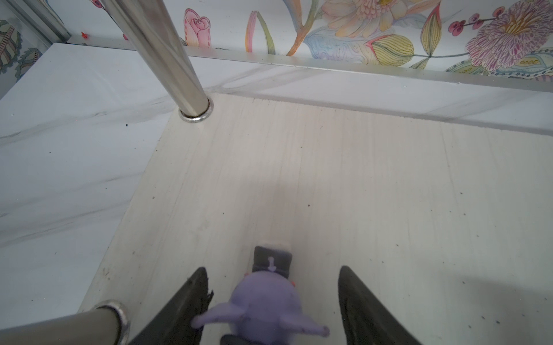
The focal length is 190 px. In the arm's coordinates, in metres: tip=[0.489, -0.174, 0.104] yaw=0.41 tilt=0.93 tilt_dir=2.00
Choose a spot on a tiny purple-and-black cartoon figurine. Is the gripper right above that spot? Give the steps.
Tiny purple-and-black cartoon figurine: pixel (262, 312)
Going straight down, the gripper lands at: (272, 279)
Gap right in the picture ≈ -0.005 m
Gap up in the picture ≈ -0.012 m
Picture right, in the arm's axes = (cos(yaw), sin(yaw)) = (cos(0.41), sin(0.41)) = (0.917, 0.399)
Picture up, in the arm's axes = (-sin(yaw), cos(yaw)) = (-0.399, 0.917)
Move = gap right × picture right + gap up × picture up = -0.005 × (0.917, 0.399) + (-0.012) × (-0.399, 0.917) = (0.000, -0.013) m
Goal = tip + move = (0.489, -0.174) + (0.000, -0.013) = (0.489, -0.187) m
Distance to move = √(0.000² + (-0.013)²) = 0.013 m
Lined up (within 0.02 m)? 0.013 < 0.02, so yes
